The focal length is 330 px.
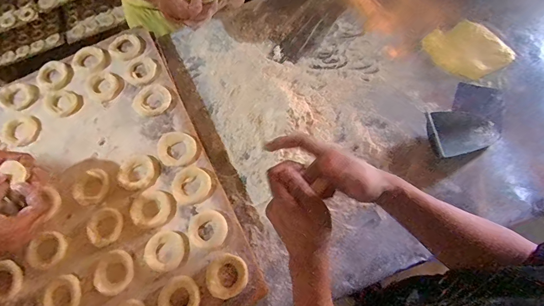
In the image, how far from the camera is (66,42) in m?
1.624

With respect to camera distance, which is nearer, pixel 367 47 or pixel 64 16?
pixel 367 47

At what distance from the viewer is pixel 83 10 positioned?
5.443 ft

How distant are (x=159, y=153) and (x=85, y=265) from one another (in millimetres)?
214

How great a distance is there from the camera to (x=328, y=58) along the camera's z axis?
0.685 meters

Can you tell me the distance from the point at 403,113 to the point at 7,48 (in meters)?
1.911

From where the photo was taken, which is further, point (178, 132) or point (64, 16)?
point (64, 16)

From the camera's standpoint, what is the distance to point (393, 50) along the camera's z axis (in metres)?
0.670

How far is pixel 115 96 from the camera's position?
0.650 metres

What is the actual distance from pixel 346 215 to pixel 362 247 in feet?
0.187

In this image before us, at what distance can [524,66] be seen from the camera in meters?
0.630

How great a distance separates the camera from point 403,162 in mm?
592

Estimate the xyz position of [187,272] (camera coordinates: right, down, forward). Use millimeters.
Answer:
(-131, 186, 518)

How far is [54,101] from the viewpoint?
656mm

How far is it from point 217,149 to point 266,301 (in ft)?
0.929

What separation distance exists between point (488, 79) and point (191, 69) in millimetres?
585

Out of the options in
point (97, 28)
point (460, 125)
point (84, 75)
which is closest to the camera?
point (460, 125)

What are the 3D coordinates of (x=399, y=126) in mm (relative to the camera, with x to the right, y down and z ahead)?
(235, -48, 615)

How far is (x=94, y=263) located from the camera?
1.744ft

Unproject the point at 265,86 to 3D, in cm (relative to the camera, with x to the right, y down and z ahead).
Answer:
(-1.3, -13.1, 65.9)

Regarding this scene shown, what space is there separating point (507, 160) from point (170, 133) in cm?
59.1

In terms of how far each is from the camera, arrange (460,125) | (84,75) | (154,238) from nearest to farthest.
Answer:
1. (154,238)
2. (460,125)
3. (84,75)

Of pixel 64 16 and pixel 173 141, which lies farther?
pixel 64 16
